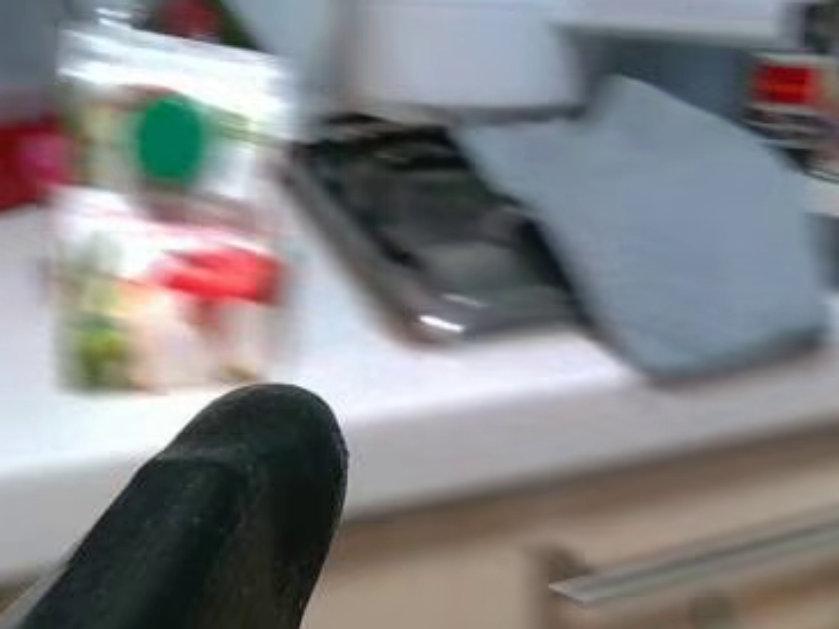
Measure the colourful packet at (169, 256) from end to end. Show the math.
Real span ≈ 12.2 cm
Edges: (168, 393), (172, 38)
Span in the image = sqrt((172 - 168)^2 + (393 - 38)^2) = 355 px
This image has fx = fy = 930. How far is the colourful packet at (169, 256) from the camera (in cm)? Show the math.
Depth = focal length * real span / span in the image = 930 * 12.2 / 355 = 32.0 cm
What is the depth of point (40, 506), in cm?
29.1
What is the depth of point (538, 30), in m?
0.605
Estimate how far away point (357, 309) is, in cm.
40.8
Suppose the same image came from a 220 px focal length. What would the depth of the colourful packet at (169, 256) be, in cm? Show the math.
Depth = focal length * real span / span in the image = 220 * 12.2 / 355 = 7.6 cm
